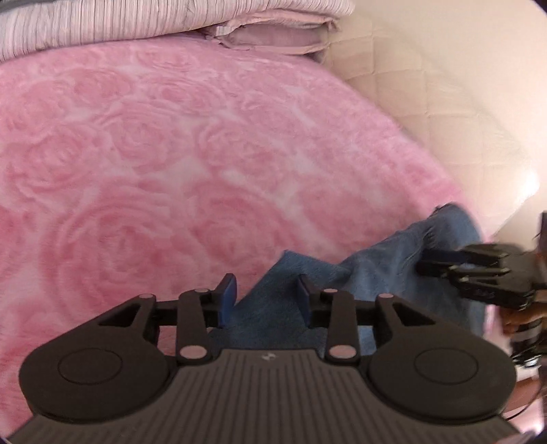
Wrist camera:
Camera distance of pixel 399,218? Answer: Looks like 34.5cm.
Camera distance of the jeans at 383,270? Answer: Looks like 19.6cm.
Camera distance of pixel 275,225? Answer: Looks like 23.3cm.
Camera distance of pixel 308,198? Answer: Looks like 28.0cm.
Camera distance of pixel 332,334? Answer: Looks like 6.8cm.
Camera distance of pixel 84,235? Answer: Looks like 14.6cm.
